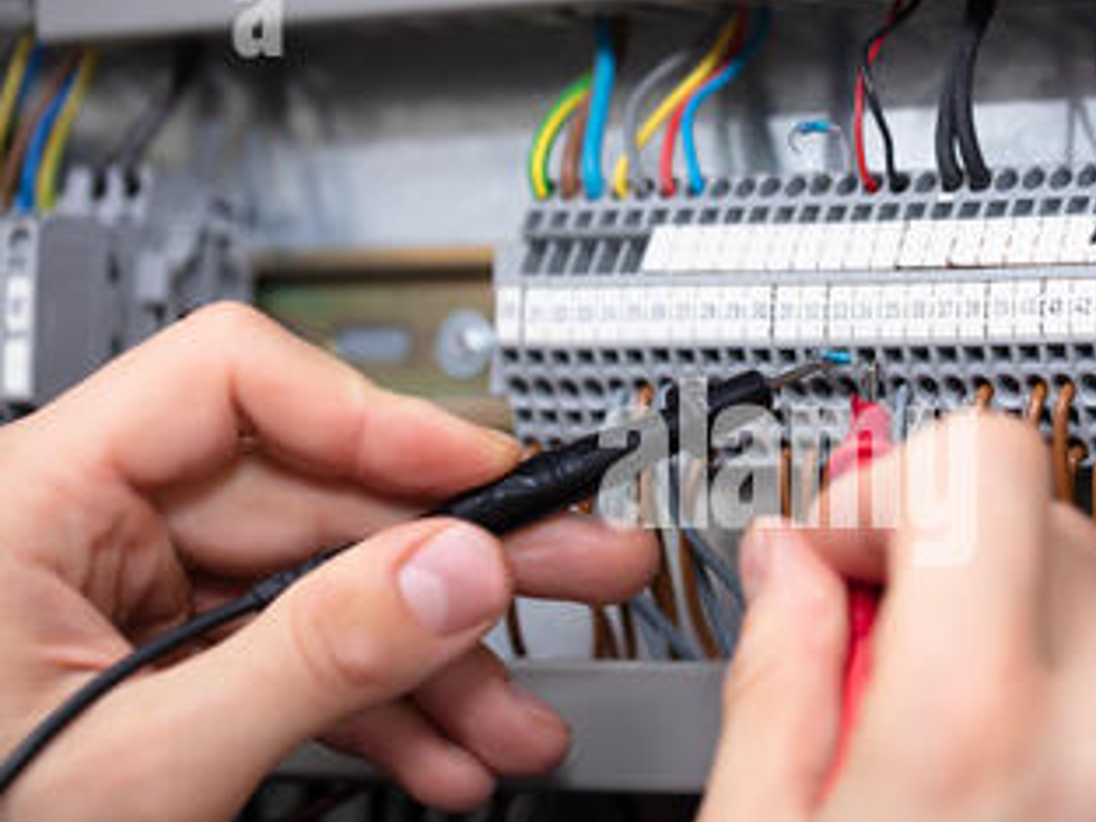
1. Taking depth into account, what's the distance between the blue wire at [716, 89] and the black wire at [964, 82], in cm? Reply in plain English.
The distance from the blue wire at [716, 89] to the black wire at [964, 82] is 8 cm.
